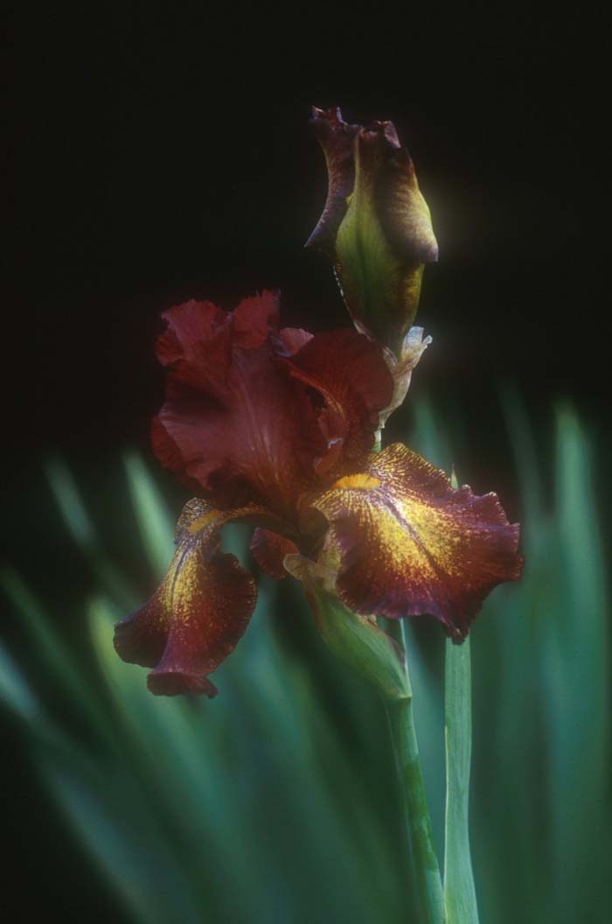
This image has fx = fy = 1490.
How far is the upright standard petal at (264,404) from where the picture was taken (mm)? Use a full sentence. The camera sees the upright standard petal at (264,404) at a depth of 471 mm.
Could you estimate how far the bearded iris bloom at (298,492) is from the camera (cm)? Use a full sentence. The bearded iris bloom at (298,492) appears at a camera distance of 48.0 cm.
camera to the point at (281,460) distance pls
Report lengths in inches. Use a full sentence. In this image, the depth of the point at (281,460) is roughly 18.6 in.
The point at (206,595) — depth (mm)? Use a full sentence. Relative to the camera, the point at (206,595) sits at a depth of 481 mm.
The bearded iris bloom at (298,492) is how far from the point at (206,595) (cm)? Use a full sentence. The 3D distance between the point at (206,595) and the bearded iris bloom at (298,492) comes to 4.5 cm.
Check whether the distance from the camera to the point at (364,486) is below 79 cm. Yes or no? Yes
